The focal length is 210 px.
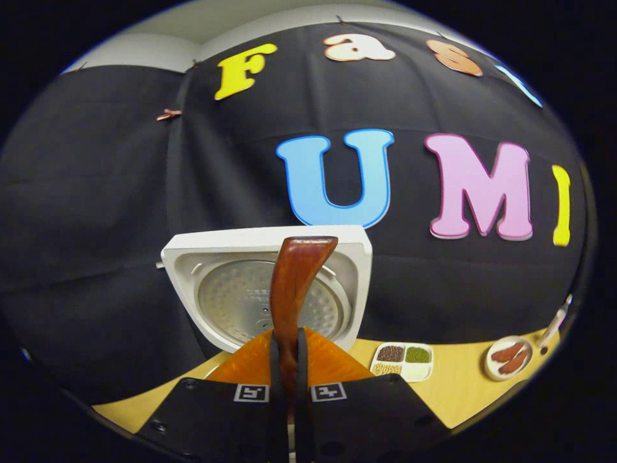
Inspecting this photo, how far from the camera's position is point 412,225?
493 millimetres

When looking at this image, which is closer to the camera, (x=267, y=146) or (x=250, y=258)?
(x=250, y=258)

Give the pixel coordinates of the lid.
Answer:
[234, 283]

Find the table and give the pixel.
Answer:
(454,386)

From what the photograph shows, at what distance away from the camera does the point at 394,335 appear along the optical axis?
571 millimetres

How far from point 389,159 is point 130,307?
1.205 metres

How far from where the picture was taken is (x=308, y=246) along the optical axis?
9.6 cm

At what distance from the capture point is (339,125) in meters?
0.507

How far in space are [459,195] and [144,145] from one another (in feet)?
3.698

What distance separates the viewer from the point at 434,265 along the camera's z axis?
1.585ft

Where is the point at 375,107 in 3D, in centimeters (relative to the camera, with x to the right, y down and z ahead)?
(19.9, -39.2, 45.3)

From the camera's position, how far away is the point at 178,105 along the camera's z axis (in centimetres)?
57.9

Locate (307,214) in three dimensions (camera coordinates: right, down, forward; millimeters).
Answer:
(-2, -55, 587)

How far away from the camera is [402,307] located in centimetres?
53.9

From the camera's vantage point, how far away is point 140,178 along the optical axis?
23.76 inches

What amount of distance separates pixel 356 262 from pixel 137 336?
3.495 ft

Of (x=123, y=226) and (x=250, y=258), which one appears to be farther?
(x=123, y=226)

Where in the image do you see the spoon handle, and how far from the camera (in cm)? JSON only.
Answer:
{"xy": [296, 276], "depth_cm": 9.6}

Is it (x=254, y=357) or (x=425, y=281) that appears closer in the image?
(x=254, y=357)

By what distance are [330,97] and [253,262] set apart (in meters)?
0.584
